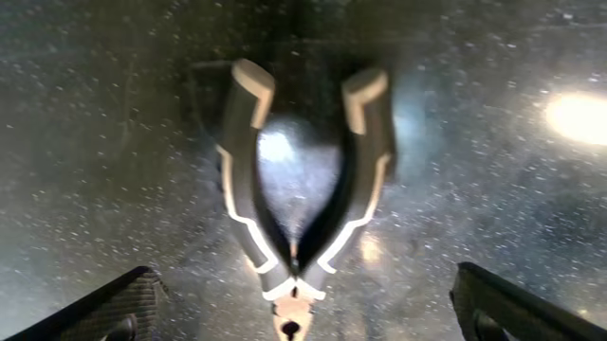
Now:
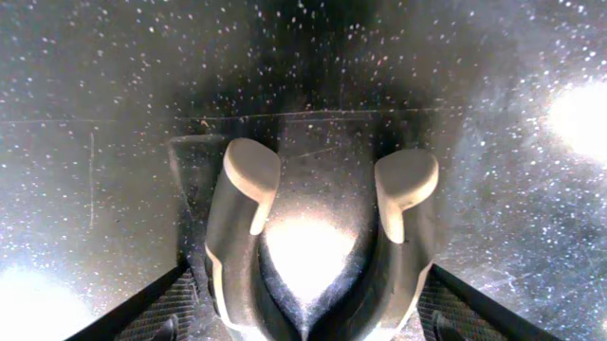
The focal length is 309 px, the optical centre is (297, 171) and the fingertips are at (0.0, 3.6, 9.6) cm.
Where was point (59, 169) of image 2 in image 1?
[103, 91]
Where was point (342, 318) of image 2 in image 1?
[324, 223]
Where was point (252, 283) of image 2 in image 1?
[253, 181]
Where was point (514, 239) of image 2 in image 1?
[453, 151]
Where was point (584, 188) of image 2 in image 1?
[498, 106]
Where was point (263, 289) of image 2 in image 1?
[260, 198]
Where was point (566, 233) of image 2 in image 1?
[491, 146]
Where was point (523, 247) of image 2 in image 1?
[460, 160]
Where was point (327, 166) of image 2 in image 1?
[308, 87]
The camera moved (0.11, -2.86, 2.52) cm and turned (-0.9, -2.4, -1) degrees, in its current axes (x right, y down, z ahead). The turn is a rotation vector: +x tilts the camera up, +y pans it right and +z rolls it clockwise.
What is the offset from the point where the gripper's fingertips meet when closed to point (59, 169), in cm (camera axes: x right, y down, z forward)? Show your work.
In image 1: (103, 91)
Lens distortion: small
Without the rotation = (103, 91) rotated by (0.9, 2.4, 1) degrees = (121, 85)
Parallax in y = 85 − 169 = -84 px
Pixels from centre = 85 − 171 = -86 px
Depth = (focal length × move down − pixels from centre × move ahead) ÷ parallax = (309 × (-2.86) − (-86) × 2.52) ÷ (-84) = (-883.74 − (-216.72)) ÷ (-84) = -667.02 ÷ (-84) = 7.9 cm
Right of the camera = (x − centre x) × depth ÷ focal length = (59 − 297) × 7.9 ÷ 309 = -6.1 cm
Down from the camera = (y − centre y) × depth ÷ focal length = (169 − 171) × 7.9 ÷ 309 = -0.1 cm
From the fingertips = (right, down, depth) − fingertips = (-6.1, -0.1, 7.9) − (0.0, 3.6, 9.6) = (-6.1, -3.7, -1.7) cm
Between the fingers? no
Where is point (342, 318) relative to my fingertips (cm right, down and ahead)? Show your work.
In image 1: (324, 223)
Lens distortion: small
Without the rotation = (324, 223) rotated by (0.9, 2.4, 1) degrees = (336, 219)
Parallax in y = 219 − 318 = -99 px
Pixels from centre = 219 − 171 = 48 px
Depth = (focal length × move down − pixels from centre × move ahead) ÷ parallax = (309 × (-2.86) − 48 × 2.52) ÷ (-99) = (-883.74 − 120.96) ÷ (-99) = -1004.7 ÷ (-99) = 10.1 cm
Right of the camera = (x − centre x) × depth ÷ focal length = (342 − 297) × 10.1 ÷ 309 = 1.5 cm
Down from the camera = (y − centre y) × depth ÷ focal length = (318 − 171) × 10.1 ÷ 309 = 4.8 cm
From the fingertips = (right, down, depth) − fingertips = (1.5, 4.8, 10.1) − (0.0, 3.6, 9.6) = (1.5, 1.2, 0.5) cm
Between the fingers? maybe
